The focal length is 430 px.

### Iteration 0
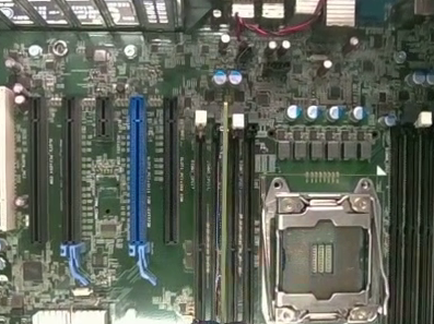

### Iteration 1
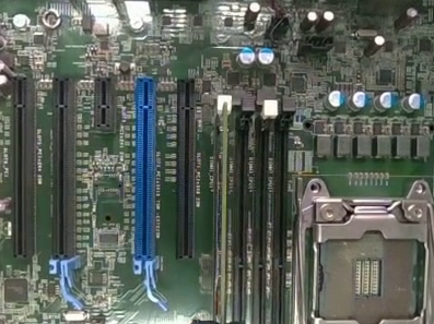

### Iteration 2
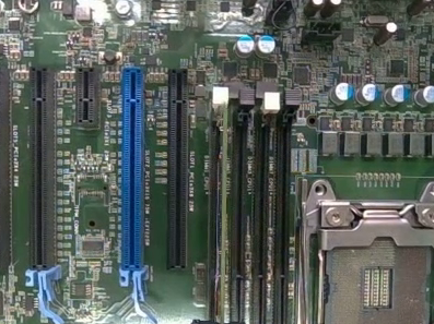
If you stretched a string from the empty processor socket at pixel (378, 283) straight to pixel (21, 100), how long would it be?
Roughly 18.9 centimeters

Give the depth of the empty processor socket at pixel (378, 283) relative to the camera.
Roughly 20.3 centimeters

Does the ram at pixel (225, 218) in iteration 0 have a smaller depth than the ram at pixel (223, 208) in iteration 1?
No

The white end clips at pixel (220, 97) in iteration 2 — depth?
Roughly 18.6 centimeters

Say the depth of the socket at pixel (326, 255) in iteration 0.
Roughly 27.2 centimeters

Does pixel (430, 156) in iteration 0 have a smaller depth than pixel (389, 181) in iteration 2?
No

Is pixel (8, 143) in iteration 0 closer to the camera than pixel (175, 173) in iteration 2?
No

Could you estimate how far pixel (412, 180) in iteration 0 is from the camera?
Roughly 27.7 centimeters

